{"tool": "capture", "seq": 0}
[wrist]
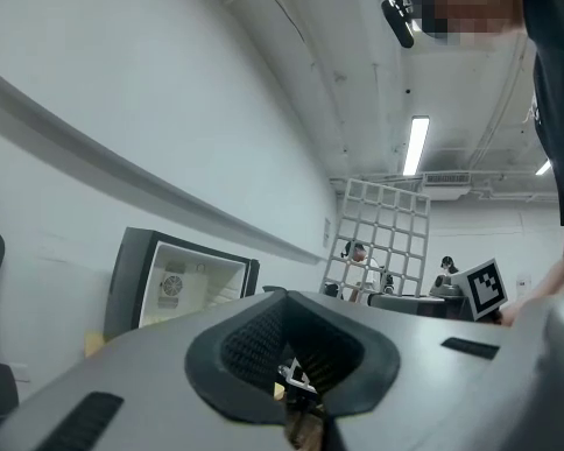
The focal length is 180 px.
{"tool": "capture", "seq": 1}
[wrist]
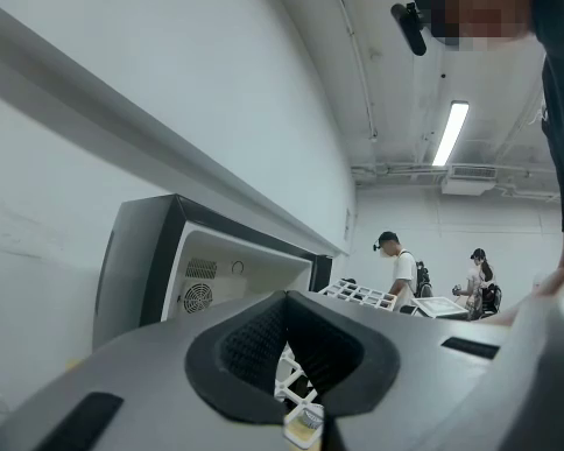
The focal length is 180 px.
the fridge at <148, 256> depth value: 0.16 metres
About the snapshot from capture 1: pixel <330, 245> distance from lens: 2.35 metres
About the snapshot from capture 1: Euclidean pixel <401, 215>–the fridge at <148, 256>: 3.89 metres
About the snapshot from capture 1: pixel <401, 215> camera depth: 3.11 metres
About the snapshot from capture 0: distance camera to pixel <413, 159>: 1.95 metres
